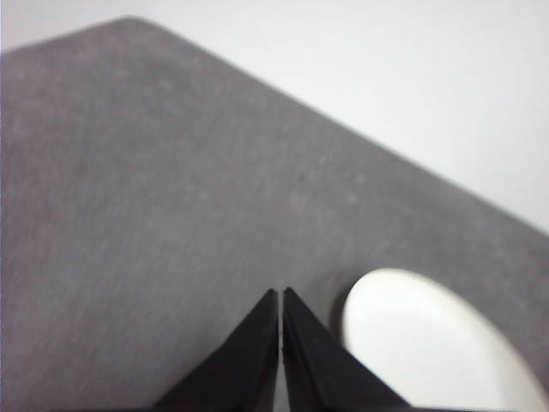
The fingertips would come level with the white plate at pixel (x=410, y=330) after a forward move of 19 cm.
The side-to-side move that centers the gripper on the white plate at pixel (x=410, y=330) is 12 cm to the right.
